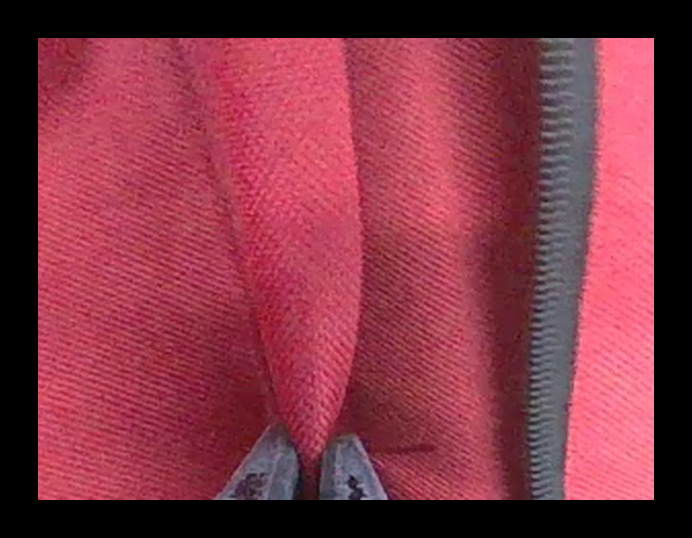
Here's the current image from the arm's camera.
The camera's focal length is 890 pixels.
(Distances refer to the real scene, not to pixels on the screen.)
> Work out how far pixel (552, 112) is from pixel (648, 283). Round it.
Estimated: 4 cm.
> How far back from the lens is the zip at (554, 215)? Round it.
About 15 cm from the camera.
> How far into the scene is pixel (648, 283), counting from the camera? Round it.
16 cm, roughly.
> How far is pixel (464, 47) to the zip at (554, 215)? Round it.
3 cm
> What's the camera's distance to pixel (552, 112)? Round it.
I'd estimate 14 cm.
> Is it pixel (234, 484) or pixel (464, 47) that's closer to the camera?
Closer: pixel (234, 484)
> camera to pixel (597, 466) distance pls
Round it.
Somewhere near 17 cm.
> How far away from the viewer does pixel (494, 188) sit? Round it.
Depth: 15 cm.
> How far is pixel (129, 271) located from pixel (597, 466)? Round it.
Around 9 cm, point to point.
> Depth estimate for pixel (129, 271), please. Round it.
It's roughly 15 cm from the lens.
